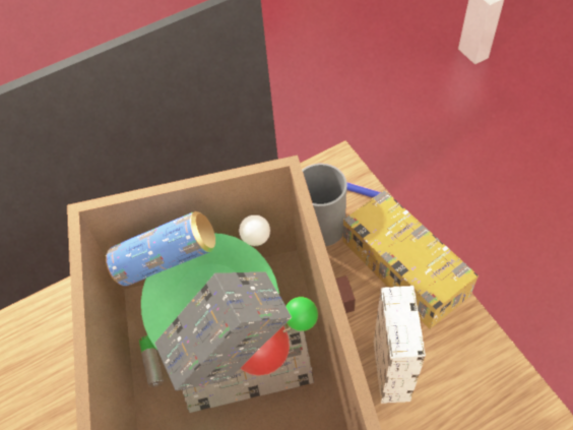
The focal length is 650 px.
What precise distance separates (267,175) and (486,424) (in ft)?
1.42

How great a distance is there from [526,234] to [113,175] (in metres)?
1.33

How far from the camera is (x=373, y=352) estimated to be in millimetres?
920

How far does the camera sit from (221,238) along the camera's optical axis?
845 millimetres

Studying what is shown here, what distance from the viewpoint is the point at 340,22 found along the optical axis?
265.3cm

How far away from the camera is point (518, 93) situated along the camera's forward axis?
2389 millimetres

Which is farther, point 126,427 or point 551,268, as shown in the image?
point 551,268

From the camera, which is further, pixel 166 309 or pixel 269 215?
pixel 269 215

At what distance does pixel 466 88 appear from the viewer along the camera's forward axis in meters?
2.42

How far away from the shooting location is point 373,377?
0.90 meters

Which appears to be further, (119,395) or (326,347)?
(326,347)

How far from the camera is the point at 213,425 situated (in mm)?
874

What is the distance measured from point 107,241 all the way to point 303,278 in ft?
0.97

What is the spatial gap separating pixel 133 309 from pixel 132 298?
19 millimetres

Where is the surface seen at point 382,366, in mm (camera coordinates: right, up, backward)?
(122, -192, -831)

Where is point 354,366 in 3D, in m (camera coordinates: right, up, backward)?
(0.071, -0.158, -0.684)

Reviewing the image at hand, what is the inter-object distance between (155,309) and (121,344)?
0.10 metres

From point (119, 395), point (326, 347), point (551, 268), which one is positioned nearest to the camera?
point (119, 395)

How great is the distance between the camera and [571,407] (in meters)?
1.77

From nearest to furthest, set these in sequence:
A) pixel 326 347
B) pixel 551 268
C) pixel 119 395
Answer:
pixel 119 395
pixel 326 347
pixel 551 268

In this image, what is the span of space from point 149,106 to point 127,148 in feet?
0.37

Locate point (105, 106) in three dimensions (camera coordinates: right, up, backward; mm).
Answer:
(-342, 205, -1216)

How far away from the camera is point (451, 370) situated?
2.953 feet
